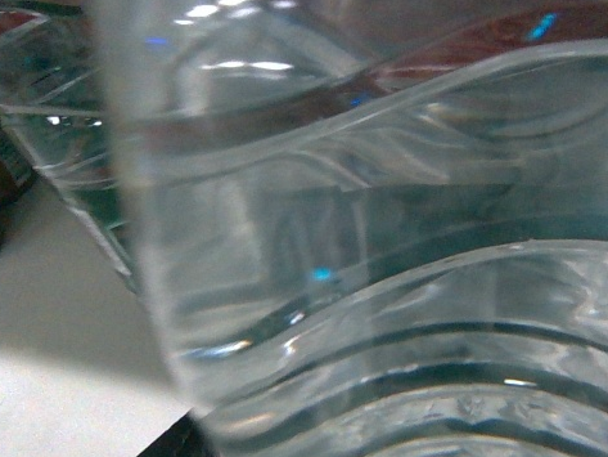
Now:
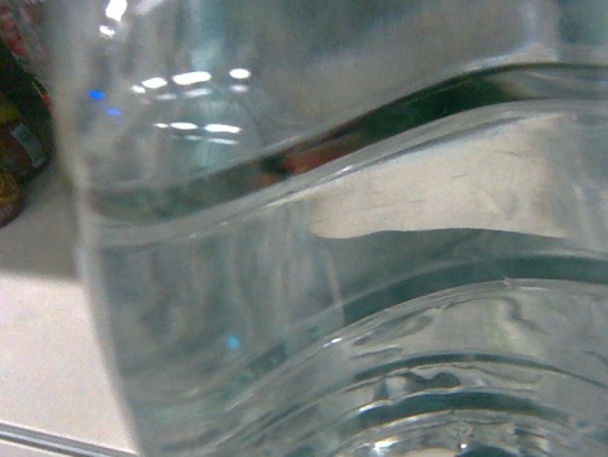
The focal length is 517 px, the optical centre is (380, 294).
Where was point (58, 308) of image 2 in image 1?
[42, 409]
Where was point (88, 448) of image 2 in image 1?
out of view
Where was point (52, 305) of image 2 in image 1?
[33, 403]
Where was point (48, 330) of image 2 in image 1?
[26, 447]
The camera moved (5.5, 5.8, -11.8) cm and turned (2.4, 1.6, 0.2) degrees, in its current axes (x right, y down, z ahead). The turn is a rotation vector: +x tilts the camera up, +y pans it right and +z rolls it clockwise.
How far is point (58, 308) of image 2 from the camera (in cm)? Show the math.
Same point in image 1: (42, 409)
Lens distortion: small
With the camera's turn undone = (42, 409) rotated by (-2.4, -1.6, -0.2) degrees = (18, 436)
Parallax in y = 436 - 308 = 128 px
Pixels from centre = 436 - 294 = 142 px
Depth = (focal length * move down - pixels from centre * move ahead) / parallax = (517 * 5.8 - 142 * (-11.8)) / 128 = (2998.6 - (-1675.6)) / 128 = 4674.2 / 128 = 36.5 cm
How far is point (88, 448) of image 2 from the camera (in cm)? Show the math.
Same point in image 1: out of view, so can't triangulate
Estimated depth ≈ 28.6 cm
